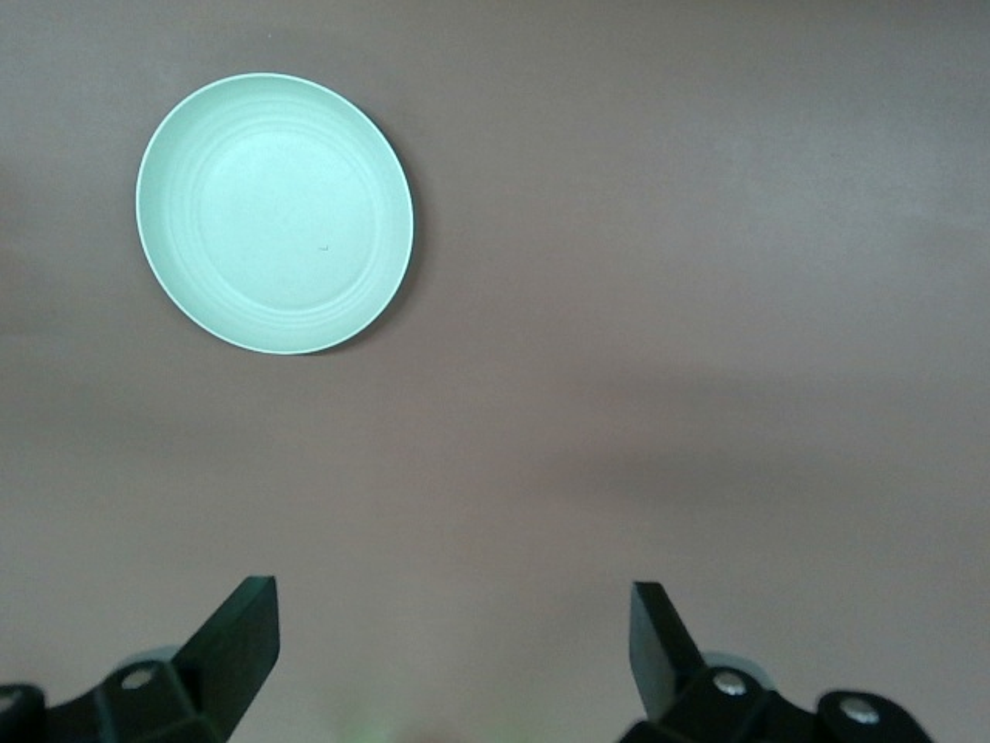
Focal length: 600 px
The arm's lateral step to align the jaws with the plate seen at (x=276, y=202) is 176 millimetres left.
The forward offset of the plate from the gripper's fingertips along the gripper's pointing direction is 370 millimetres.
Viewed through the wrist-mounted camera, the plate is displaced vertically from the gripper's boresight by 165 millimetres up.
